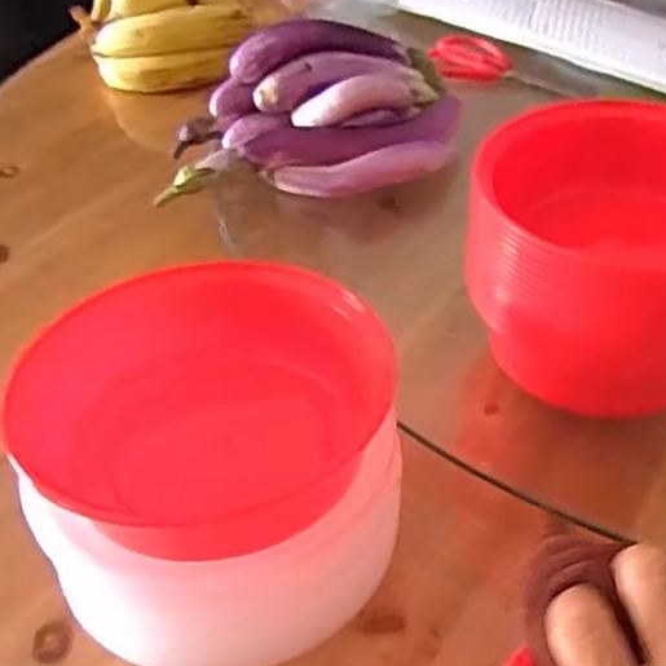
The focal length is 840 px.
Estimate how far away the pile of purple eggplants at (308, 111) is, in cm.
66.5
